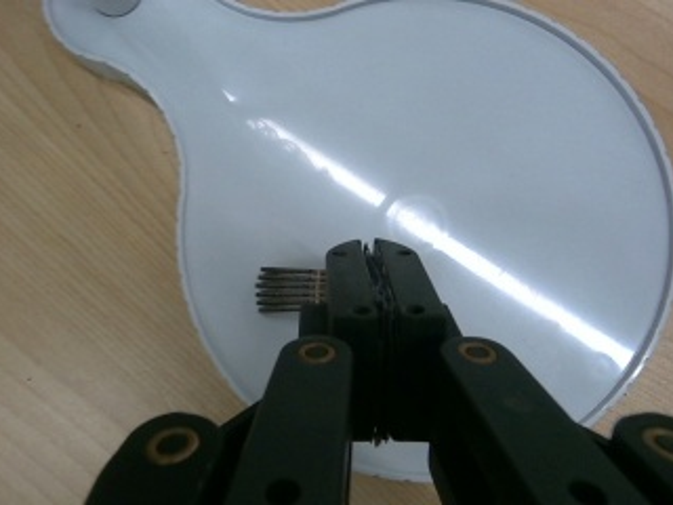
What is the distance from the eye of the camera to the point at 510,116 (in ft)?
0.525

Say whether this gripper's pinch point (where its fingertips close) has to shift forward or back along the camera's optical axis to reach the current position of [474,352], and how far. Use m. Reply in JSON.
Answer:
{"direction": "back", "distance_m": 0.038}

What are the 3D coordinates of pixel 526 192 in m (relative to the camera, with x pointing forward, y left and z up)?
(0.158, -0.065, 0.021)

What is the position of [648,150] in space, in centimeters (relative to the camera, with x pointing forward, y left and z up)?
(15.4, -10.5, 3.4)

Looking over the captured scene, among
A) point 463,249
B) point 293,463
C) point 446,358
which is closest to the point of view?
point 293,463

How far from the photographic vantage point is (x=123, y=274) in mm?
176

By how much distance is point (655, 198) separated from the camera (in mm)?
153

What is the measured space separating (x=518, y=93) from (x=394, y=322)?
0.115 meters

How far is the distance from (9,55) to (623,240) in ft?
0.813

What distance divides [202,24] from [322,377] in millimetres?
156

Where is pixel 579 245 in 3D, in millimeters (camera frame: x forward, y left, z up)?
(154, -82, 2)

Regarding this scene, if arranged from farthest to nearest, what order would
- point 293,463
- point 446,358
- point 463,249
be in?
1. point 463,249
2. point 446,358
3. point 293,463

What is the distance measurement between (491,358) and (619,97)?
131mm

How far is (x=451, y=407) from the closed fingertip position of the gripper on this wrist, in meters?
0.049

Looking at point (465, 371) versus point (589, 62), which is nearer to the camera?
point (465, 371)

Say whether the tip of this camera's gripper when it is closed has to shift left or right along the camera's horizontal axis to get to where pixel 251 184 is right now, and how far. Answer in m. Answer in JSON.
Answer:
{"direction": "left", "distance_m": 0.038}

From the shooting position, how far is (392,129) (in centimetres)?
16.3

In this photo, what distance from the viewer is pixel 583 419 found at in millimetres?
147

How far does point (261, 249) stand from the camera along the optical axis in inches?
6.37

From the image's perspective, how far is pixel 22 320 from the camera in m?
0.178

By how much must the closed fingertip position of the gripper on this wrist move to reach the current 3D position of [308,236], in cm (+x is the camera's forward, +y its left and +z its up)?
(4.9, 1.7, 1.2)

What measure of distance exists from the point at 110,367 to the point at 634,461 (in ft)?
0.564

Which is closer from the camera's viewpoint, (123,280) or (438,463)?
(438,463)

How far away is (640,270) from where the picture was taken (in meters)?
0.152

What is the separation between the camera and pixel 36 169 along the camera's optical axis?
182mm

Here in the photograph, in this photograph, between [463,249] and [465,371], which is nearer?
[465,371]

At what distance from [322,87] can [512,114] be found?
0.068 m
